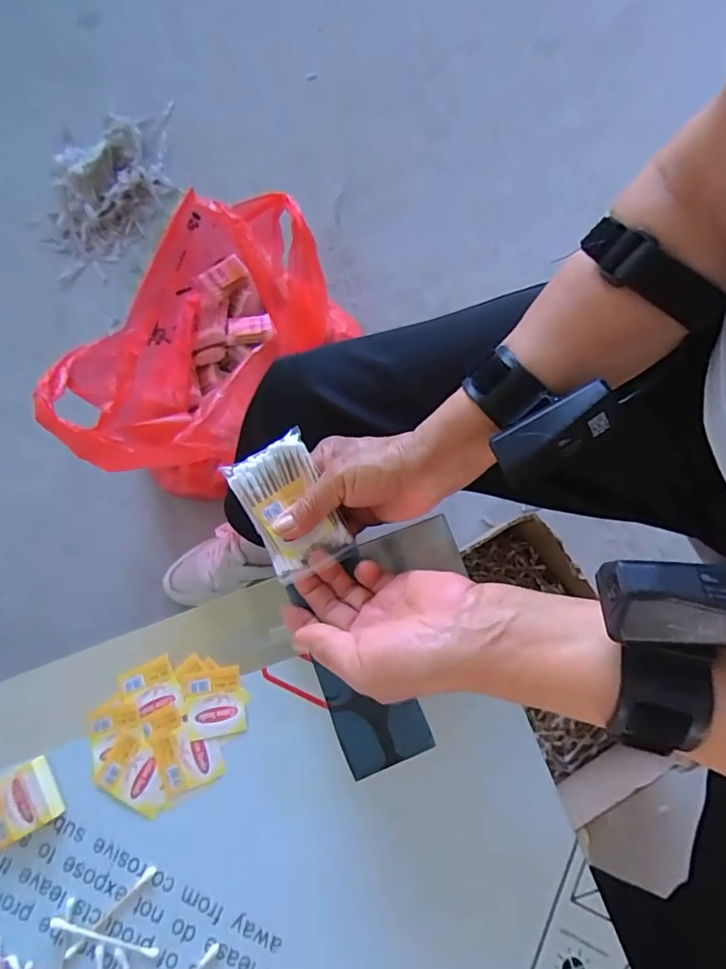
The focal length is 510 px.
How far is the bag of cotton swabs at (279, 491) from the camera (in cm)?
35.4
